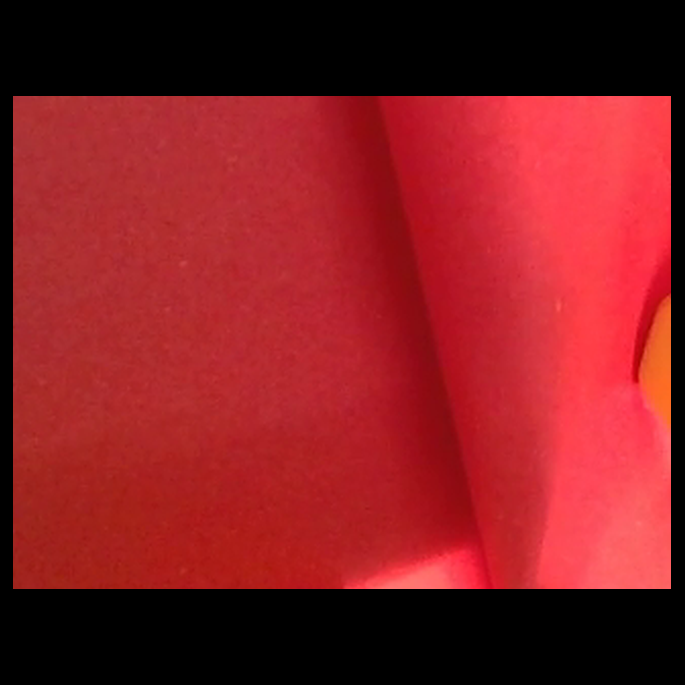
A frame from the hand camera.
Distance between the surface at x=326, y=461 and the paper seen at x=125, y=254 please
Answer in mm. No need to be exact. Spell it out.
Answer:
thirty millimetres
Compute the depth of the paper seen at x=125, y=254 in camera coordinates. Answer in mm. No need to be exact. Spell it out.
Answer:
seventy-two millimetres
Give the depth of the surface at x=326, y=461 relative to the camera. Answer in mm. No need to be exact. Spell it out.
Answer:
eighty-six millimetres
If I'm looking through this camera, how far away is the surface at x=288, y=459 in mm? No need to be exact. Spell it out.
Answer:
eighty-four millimetres
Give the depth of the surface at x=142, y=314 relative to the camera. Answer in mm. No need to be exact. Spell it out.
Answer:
seventy-three millimetres
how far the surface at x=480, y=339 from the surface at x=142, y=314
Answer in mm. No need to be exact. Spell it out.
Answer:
thirty-six millimetres
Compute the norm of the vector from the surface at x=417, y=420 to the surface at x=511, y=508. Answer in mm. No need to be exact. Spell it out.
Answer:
eighteen millimetres
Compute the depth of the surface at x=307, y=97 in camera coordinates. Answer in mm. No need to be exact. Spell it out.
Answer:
seventy-six millimetres
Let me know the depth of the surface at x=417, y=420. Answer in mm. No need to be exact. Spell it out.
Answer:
ninety-one millimetres
